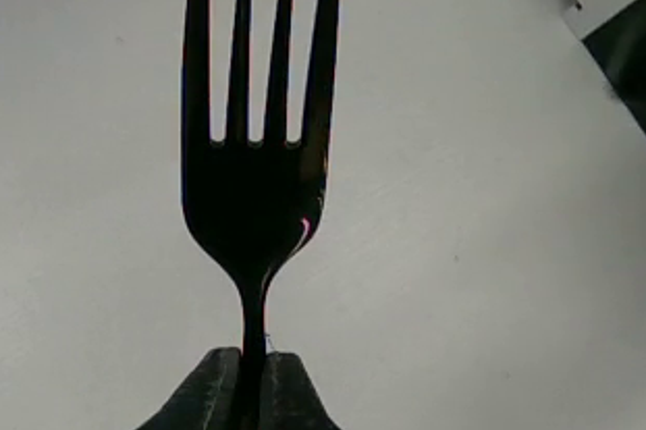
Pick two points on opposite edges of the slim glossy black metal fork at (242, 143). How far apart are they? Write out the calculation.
True size ≈ 2.4 cm
Endpoints: (182, 140), (328, 148)
Size in pixels = sqrt((328 - 182)^2 + (148 - 140)^2) = 146 px
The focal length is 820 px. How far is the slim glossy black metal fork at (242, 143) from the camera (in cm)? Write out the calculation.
Depth = focal length * true size / size in pixels = 820 * 2.4 / 146 = 13.5 cm
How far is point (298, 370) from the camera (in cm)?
13.2
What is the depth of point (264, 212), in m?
0.137
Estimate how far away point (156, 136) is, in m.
0.417
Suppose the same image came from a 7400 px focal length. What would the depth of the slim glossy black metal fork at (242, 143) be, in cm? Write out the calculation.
Depth = focal length * true size / size in pixels = 7400 * 2.4 / 146 = 121.6 cm
